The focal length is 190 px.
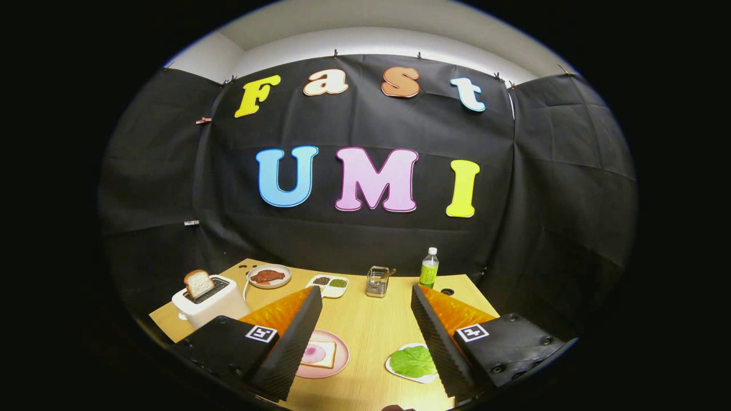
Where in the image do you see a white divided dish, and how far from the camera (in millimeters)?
(329, 286), 672 millimeters

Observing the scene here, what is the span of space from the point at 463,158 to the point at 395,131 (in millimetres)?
359

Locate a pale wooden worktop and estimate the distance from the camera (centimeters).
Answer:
[371, 325], 47.2 centimeters

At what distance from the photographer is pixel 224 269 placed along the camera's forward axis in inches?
34.07

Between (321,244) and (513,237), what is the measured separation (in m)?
1.038

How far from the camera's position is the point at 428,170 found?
801 mm

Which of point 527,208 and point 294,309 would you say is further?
point 527,208

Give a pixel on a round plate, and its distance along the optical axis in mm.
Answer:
[269, 275], 693 mm

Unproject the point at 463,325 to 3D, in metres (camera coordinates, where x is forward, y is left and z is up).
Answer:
(0.076, -0.052, -0.072)

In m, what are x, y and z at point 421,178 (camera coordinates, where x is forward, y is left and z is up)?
(0.807, -0.228, 0.178)

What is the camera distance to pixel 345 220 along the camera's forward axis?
832 mm

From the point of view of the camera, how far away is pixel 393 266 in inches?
34.47

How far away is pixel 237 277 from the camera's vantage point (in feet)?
2.129

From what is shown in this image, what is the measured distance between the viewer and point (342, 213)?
0.826 metres

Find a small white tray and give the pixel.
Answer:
(394, 369)

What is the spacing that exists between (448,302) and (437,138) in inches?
33.77

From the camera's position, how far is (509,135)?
771 mm

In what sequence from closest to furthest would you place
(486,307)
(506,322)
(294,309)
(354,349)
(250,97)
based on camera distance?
(506,322)
(294,309)
(354,349)
(486,307)
(250,97)

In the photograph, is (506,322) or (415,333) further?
(415,333)

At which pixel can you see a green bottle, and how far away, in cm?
(429, 268), 61.0 cm

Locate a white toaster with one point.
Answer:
[214,306]

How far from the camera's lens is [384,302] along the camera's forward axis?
59.5 centimetres

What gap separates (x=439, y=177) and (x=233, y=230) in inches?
44.93
